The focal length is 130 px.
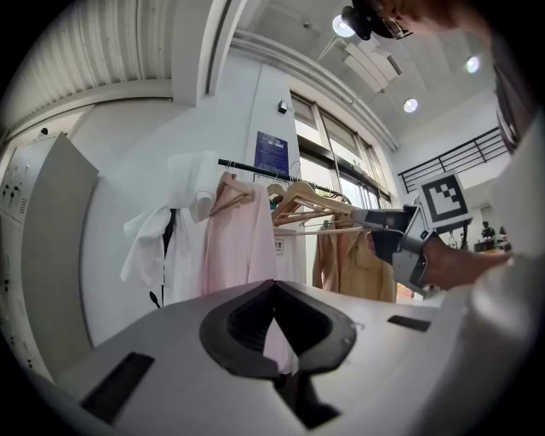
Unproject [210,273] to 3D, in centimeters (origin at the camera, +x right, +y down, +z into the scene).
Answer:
(-25.1, 23.1, 47.6)

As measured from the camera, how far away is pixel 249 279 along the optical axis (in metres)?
0.267

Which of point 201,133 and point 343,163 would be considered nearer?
point 201,133

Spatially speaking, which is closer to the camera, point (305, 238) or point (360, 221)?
point (360, 221)

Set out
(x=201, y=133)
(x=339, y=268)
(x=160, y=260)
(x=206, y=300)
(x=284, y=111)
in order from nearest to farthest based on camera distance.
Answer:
(x=206, y=300), (x=160, y=260), (x=339, y=268), (x=201, y=133), (x=284, y=111)

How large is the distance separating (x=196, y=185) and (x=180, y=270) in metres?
0.272

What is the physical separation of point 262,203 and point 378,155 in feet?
14.704

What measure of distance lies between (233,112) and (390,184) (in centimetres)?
391.2

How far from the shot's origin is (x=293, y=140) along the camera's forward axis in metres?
1.168

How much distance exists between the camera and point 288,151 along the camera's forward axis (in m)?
1.095

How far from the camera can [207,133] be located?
84.1 cm

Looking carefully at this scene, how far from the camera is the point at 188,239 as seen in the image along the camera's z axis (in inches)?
14.84

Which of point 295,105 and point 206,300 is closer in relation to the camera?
point 206,300

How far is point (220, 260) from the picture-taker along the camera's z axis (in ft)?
1.402

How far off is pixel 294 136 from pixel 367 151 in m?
3.308

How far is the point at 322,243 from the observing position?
2.924 feet

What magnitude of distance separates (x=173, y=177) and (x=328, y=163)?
2.031 meters

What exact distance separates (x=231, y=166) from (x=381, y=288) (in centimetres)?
96.5

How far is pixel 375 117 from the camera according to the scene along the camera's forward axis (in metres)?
2.338

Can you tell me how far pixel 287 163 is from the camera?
104.6 centimetres

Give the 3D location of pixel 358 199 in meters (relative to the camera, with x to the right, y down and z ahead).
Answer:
(1.574, -0.329, 2.059)

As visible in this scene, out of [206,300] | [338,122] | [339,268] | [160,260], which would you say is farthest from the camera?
[338,122]

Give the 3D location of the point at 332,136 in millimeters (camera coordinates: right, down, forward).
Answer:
(1270, -1705, 2289)
